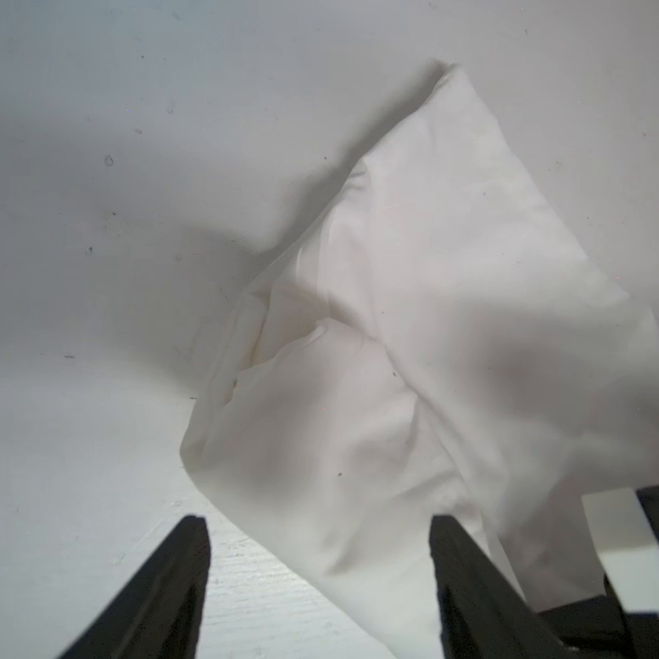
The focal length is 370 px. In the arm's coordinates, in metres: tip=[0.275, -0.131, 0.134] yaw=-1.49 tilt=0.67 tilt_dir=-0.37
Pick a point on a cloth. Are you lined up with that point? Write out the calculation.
Cloth: at (441, 369)
Spot straight below the gripper: (254, 446)
Error right in the picture ~ 0.125 m
Error up in the picture ~ 0.041 m
Picture right, in the arm's axes = (cos(yaw), sin(yaw)) = (cos(-1.49), sin(-1.49)) = (0.081, -0.997)
Picture up, in the arm's axes = (-sin(yaw), cos(yaw)) = (0.997, 0.081)
Move = error right * picture right + error up * picture up = 0.125 * (0.081, -0.997) + 0.041 * (0.997, 0.081) = (0.051, -0.121) m
Target = tip + move = (0.275, -0.131) + (0.051, -0.121) = (0.326, -0.252) m
Distance to move = sqrt(0.051**2 + (-0.121)**2) = 0.131 m
Lined up (within 0.02 m)? 0.131 >= 0.02, so no
